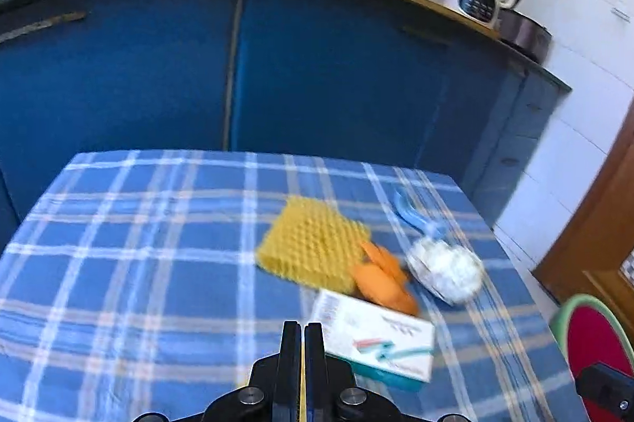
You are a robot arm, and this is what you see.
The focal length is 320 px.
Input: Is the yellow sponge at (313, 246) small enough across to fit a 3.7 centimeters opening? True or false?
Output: false
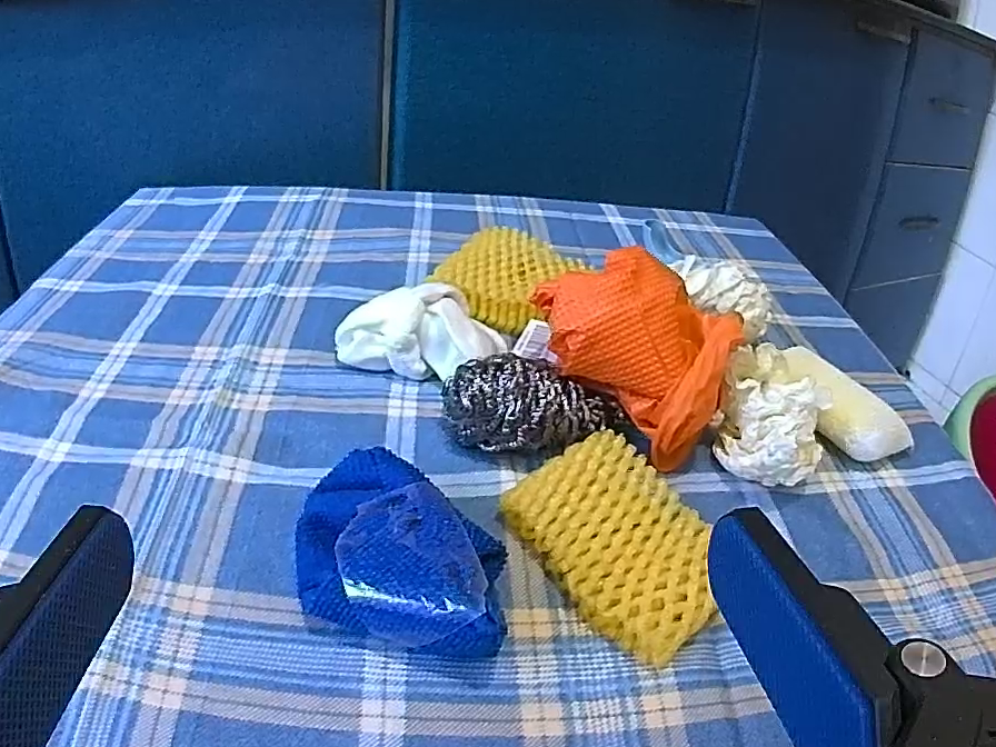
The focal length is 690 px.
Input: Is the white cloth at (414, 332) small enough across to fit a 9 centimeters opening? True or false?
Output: true
